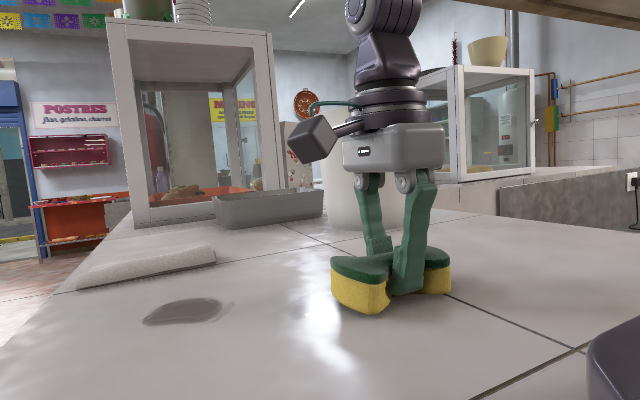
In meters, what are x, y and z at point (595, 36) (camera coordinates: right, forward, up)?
(2.691, 3.326, 1.597)

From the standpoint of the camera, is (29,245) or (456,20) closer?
(456,20)

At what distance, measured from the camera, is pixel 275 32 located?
6.005m

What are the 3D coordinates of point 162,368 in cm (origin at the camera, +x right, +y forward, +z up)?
(-9.6, 20.8, -10.3)

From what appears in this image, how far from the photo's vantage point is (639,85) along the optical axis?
10.066 feet

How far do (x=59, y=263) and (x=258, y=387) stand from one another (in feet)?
20.518

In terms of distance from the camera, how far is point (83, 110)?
5602 millimetres

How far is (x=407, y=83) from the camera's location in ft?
0.857

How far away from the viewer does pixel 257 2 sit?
4865 millimetres

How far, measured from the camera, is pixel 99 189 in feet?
18.958

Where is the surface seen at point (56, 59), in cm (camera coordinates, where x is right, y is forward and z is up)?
(-419.4, 542.2, 223.6)

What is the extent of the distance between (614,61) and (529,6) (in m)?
1.762

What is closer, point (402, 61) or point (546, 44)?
point (402, 61)

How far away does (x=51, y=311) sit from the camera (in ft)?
1.034

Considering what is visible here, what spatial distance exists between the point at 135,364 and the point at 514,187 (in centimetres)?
133.2

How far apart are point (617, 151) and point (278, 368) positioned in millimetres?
4248

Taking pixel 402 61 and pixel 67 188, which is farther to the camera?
pixel 67 188

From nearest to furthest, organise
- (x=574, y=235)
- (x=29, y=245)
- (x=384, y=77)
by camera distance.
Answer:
1. (x=384, y=77)
2. (x=574, y=235)
3. (x=29, y=245)

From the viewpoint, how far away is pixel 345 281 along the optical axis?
0.266 meters

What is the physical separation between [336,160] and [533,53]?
14.440 feet

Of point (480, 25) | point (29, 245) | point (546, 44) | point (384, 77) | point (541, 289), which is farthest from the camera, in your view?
point (29, 245)

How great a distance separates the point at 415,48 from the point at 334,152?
18.952 feet

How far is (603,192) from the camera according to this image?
4.888 ft
